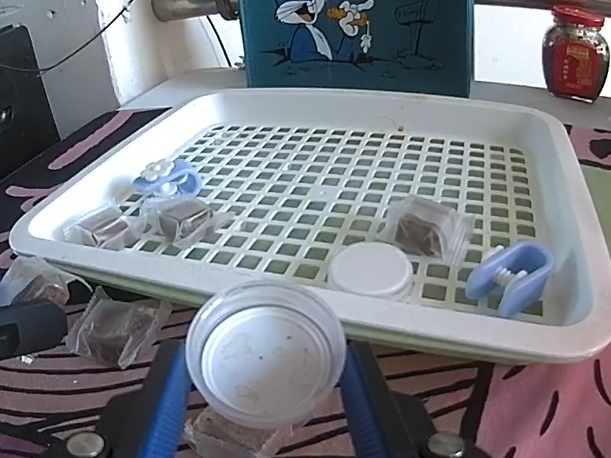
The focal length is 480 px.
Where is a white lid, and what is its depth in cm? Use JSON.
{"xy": [370, 269], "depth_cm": 21.6}
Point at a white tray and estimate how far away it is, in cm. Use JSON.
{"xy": [304, 170], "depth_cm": 33.4}
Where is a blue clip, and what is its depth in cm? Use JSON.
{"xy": [523, 266], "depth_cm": 19.6}
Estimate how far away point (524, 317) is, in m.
0.190
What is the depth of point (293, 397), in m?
0.123
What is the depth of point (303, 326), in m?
0.130
